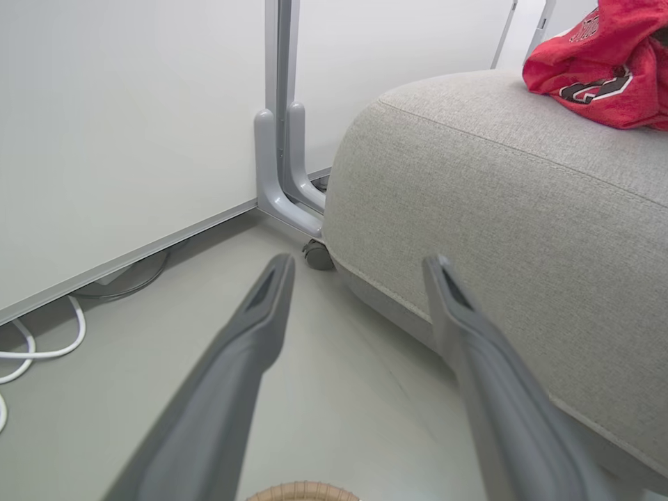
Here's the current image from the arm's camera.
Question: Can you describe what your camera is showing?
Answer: Between my two grey gripper fingers I see a smooth floor, with white panels on grey stands behind, white cables at the left, and a light grey upholstered seat at the right with a red cloth item on top.

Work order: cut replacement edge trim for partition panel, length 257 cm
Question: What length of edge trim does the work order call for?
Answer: 257 cm

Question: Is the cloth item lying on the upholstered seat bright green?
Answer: No, the cloth item on the seat is red.

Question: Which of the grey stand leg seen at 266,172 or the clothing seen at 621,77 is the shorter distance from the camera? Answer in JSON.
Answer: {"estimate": "clothing"}

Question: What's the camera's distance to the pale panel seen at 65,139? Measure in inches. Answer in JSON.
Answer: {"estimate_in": 15.0}

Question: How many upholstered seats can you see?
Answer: I can see one upholstered seat.

